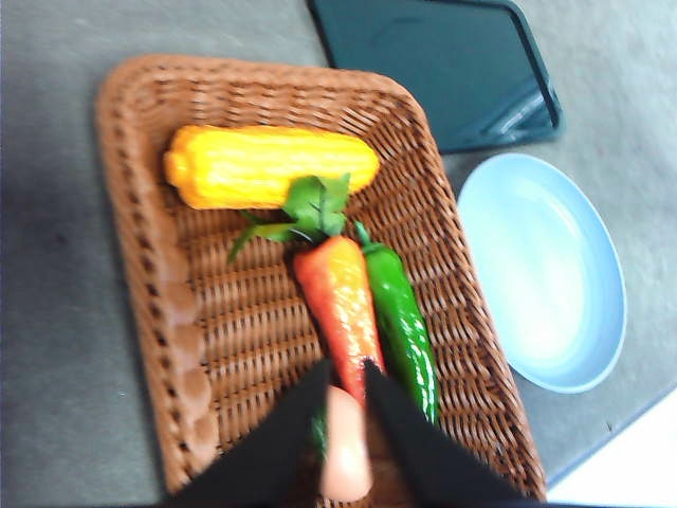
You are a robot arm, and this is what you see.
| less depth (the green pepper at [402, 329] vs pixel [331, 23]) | green pepper at [402, 329] |
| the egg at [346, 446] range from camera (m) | 0.24 |
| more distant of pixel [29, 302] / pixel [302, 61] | pixel [302, 61] |
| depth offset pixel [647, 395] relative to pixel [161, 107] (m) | 0.21 |
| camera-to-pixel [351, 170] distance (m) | 0.29 |
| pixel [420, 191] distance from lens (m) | 0.32 |
